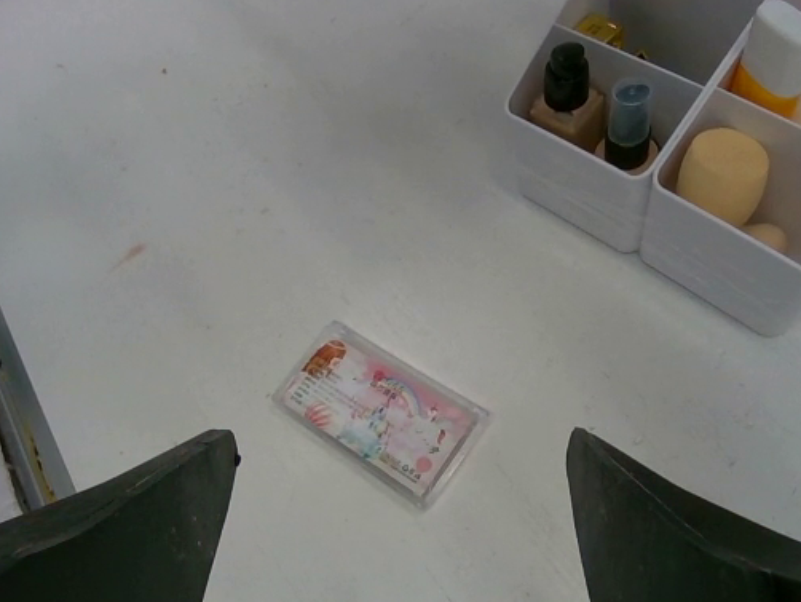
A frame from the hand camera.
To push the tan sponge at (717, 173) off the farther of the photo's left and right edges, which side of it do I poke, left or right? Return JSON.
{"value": "right"}

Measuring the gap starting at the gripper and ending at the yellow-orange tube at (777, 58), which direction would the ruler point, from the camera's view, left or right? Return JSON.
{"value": "right"}

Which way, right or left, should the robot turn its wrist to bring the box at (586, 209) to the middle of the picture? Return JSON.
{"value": "right"}

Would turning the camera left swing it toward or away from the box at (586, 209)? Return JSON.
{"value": "away from"}

